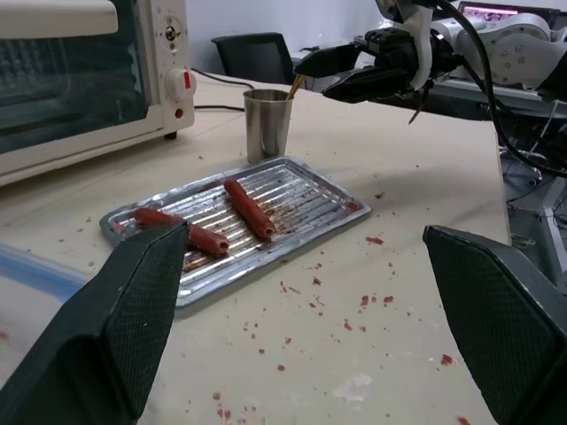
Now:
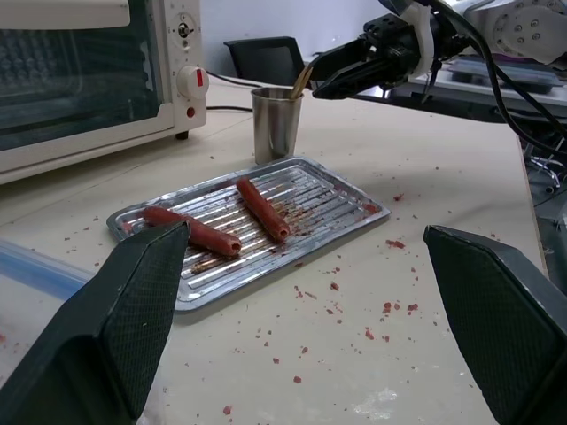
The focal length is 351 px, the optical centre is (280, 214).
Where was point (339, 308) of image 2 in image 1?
[321, 302]
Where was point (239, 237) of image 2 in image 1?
[227, 236]
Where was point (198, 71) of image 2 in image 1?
[186, 73]
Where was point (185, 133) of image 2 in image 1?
[174, 133]
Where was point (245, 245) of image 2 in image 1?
[233, 244]
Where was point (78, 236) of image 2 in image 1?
[72, 238]
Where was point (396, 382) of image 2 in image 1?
[371, 368]
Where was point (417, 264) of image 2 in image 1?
[395, 259]
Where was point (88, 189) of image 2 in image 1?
[79, 190]
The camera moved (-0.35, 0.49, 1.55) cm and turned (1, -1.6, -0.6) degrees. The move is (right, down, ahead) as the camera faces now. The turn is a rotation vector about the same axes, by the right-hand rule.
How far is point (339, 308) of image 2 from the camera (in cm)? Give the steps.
Same point in image 1: (321, 302)
Lens distortion: small
Without the rotation = (321, 302) rotated by (-1, 1.6, 0.6) degrees = (330, 309)
Shift in x = 330 − 339 = -9 px, too small to triangulate
Depth by eye ≈ 22.5 cm
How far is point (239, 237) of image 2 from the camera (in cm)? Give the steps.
Same point in image 1: (227, 236)
Lens distortion: small
Without the rotation = (227, 236) rotated by (-1, 1.6, 0.6) degrees = (237, 242)
Shift in y = 242 − 237 = 5 px, too small to triangulate
Depth by eye ≈ 28.0 cm
